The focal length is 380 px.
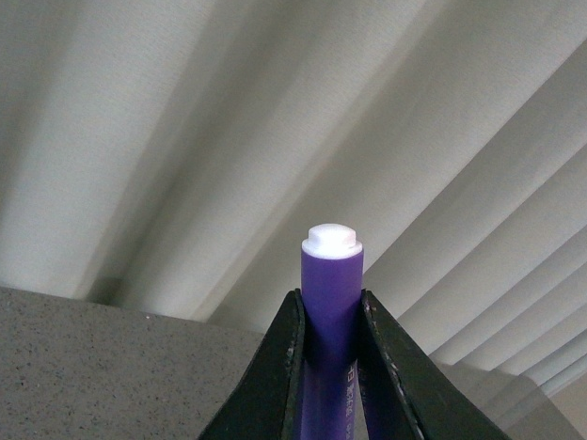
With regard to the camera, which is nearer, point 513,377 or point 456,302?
point 456,302

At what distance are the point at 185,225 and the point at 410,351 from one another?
0.346 metres

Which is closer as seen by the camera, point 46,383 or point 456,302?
point 46,383

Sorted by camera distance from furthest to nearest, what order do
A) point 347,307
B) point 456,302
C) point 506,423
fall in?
point 506,423 → point 456,302 → point 347,307

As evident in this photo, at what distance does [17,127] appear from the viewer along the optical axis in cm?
29.2

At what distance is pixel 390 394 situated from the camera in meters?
0.066

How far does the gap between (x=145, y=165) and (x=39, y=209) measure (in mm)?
96

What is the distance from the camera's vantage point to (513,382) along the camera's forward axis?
0.953 metres

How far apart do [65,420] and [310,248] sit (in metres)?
0.300

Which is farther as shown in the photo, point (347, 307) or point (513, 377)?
point (513, 377)

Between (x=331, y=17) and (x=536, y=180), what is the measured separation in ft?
1.121

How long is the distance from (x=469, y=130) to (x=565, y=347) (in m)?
0.897

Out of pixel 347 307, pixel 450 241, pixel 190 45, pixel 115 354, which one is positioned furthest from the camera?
pixel 450 241

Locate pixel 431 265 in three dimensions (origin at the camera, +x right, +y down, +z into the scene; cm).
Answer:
(19.4, 6.4, 52.6)

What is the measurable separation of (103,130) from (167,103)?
5.2cm

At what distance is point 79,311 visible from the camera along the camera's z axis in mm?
363

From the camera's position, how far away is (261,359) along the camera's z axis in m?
0.071

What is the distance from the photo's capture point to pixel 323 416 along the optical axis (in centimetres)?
9.4

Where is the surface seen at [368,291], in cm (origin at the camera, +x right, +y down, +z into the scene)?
(1.9, 1.8, 9.6)

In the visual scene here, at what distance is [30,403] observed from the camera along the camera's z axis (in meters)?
0.276

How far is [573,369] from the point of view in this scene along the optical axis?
3.187ft

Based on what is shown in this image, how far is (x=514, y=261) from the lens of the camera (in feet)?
1.945

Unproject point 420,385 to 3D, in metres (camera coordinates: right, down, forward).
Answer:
(0.023, 0.029, 0.066)
